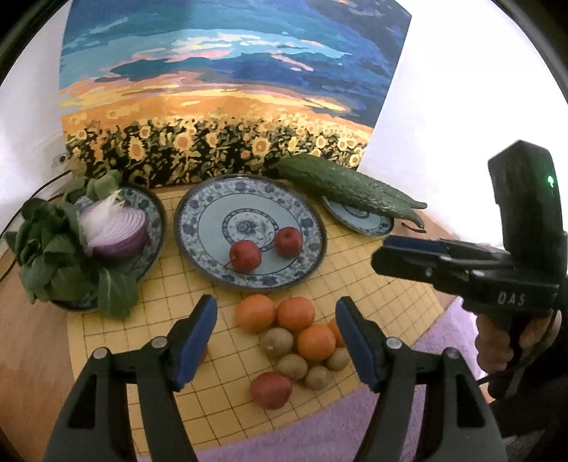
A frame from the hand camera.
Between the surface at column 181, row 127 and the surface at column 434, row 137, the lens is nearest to the surface at column 181, row 127.
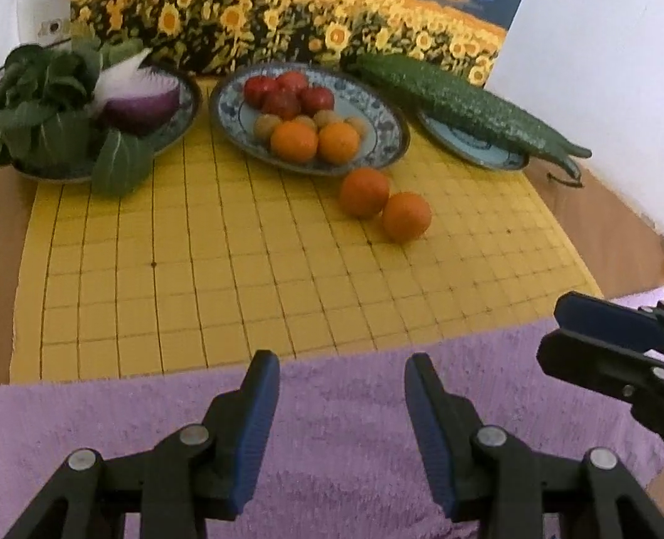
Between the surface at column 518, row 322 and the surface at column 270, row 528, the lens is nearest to the surface at column 270, row 528.
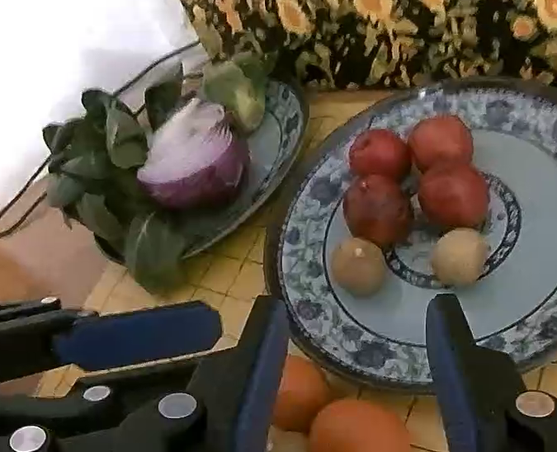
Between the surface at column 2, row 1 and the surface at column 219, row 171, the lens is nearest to the surface at column 219, row 171.
